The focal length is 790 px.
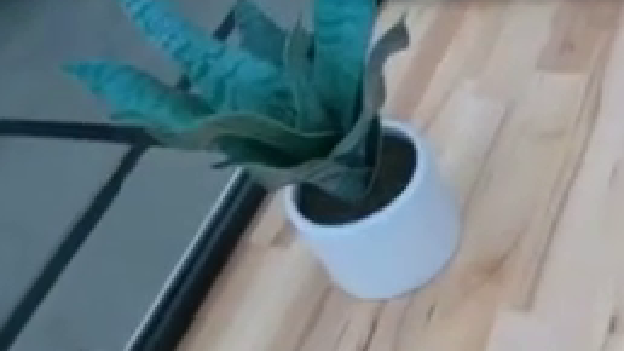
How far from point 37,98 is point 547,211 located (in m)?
2.626

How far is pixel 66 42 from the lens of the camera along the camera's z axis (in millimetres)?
3088

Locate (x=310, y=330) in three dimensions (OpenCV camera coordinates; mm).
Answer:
(0, 105, 530)

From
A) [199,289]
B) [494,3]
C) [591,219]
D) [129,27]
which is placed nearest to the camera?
[591,219]

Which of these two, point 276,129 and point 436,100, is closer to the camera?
point 276,129

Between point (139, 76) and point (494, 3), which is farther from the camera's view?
point (494, 3)

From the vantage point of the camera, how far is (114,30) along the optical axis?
3.000m

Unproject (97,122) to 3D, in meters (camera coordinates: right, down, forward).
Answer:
(-0.654, -0.158, 2.615)

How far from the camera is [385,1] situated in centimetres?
76.6

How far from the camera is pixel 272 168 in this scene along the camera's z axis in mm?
436

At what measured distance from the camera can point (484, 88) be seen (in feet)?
2.037

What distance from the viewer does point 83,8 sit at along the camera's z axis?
10.579ft

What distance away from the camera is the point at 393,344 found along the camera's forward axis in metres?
0.492

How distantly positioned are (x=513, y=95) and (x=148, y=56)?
2304 millimetres

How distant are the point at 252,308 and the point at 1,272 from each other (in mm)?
1896

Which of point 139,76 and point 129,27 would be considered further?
point 129,27

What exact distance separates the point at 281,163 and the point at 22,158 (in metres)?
2.372

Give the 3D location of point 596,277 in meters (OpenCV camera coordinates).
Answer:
(0.175, 0.062, 0.459)

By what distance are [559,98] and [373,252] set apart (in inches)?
7.98

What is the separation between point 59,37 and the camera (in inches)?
123.83

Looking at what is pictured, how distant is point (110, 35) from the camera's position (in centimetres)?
300.2

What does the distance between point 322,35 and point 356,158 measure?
73 mm

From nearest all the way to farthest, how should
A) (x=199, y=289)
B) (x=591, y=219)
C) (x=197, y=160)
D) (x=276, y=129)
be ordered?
(x=276, y=129), (x=591, y=219), (x=199, y=289), (x=197, y=160)
